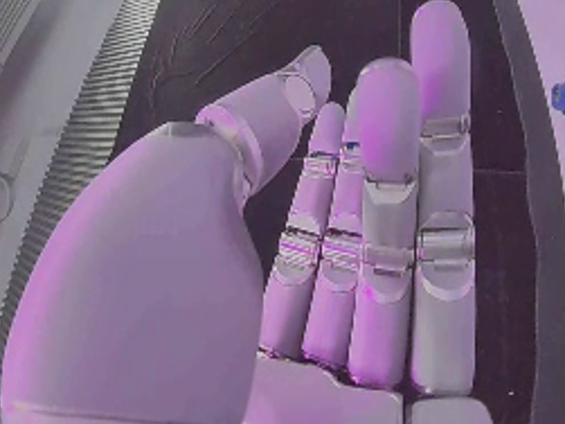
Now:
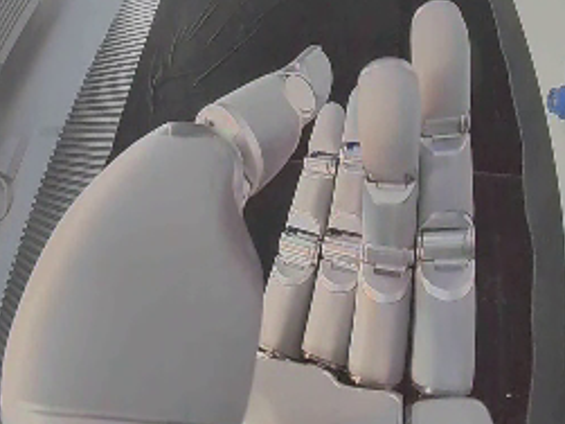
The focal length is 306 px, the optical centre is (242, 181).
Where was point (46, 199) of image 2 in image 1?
[47, 199]
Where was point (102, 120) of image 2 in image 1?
[103, 120]
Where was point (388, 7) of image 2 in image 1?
[388, 6]
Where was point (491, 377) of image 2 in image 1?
[494, 376]
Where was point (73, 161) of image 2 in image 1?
[74, 161]
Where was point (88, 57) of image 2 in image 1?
[89, 57]
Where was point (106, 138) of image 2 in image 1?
[108, 138]
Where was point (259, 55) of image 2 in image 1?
[260, 53]
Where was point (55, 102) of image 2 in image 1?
[56, 103]
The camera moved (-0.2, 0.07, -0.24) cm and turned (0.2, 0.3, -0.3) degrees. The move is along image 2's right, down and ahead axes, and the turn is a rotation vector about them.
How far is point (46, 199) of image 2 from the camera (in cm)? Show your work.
Same point in image 1: (47, 199)
Lens distortion: too large to triangulate
Estimated depth: about 119.7 cm
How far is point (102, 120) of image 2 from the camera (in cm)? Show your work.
Same point in image 1: (103, 120)
Lens distortion: too large to triangulate
Estimated depth: about 122.2 cm
